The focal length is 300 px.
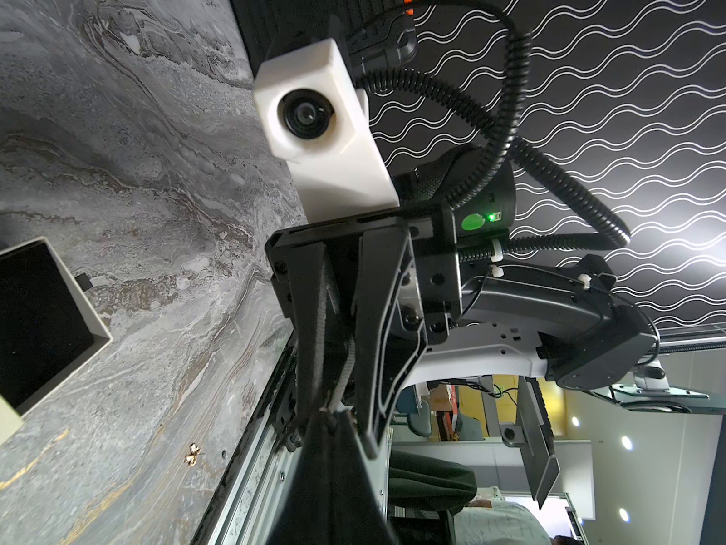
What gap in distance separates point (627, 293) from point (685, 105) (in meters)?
0.320

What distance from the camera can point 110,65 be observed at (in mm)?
247

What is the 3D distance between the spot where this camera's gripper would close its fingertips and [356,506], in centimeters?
3.6

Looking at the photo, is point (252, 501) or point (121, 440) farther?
point (252, 501)

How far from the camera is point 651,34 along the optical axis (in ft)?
1.588

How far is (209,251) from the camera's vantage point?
339 mm

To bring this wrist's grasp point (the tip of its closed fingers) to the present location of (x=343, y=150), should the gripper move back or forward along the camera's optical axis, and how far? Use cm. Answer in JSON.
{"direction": "forward", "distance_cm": 4.0}

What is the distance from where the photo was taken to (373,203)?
161 millimetres

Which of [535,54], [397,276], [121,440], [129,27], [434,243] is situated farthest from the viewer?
[535,54]

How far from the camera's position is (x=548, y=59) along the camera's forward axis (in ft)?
1.675

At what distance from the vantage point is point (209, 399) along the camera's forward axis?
308 mm

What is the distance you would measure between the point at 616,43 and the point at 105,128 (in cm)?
69.4

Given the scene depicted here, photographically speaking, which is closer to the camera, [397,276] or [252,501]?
[397,276]

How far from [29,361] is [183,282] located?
0.476 ft

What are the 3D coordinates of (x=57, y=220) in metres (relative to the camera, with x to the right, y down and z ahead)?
(-0.215, -0.034, 0.192)

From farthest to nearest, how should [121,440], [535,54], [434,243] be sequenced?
[535,54]
[121,440]
[434,243]

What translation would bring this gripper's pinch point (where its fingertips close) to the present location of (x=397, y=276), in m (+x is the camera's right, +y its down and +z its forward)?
(0.023, -0.045, 0.033)

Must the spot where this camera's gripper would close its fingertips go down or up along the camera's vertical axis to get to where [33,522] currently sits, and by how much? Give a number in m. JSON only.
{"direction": "down", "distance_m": 0.090}

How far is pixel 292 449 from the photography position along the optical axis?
1.414 feet

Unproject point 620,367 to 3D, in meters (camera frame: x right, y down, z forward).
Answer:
(0.248, 0.086, 0.327)

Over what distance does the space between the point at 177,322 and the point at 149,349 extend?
0.121ft

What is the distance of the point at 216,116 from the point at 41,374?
344 mm

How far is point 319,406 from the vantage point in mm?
110

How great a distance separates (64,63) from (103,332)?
0.659ft

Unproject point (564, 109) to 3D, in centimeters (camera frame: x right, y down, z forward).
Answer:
(33.6, -25.8, 53.8)

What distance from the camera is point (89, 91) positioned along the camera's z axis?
0.225 meters

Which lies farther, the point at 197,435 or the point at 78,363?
the point at 197,435
